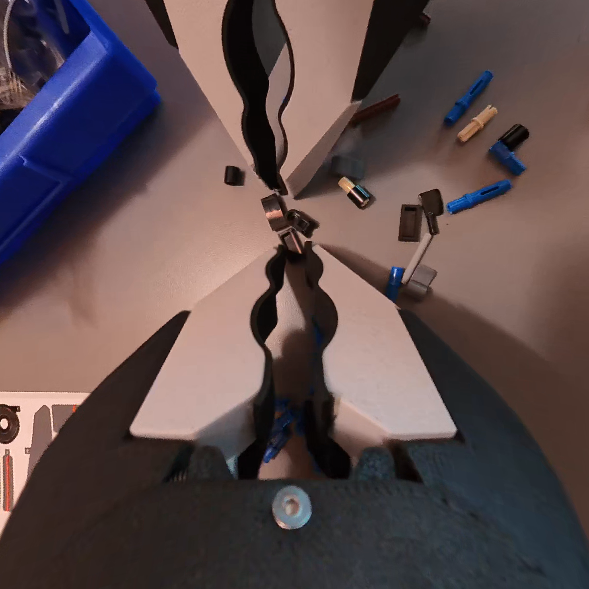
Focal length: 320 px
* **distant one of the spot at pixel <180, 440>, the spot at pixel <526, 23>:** spot at pixel <526, 23>
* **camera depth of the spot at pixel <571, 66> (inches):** 5.0
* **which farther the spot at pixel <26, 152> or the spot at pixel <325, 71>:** spot at pixel <26, 152>
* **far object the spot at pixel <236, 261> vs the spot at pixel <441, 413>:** spot at pixel <236, 261>
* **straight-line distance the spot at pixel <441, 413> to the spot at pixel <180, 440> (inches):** 2.1
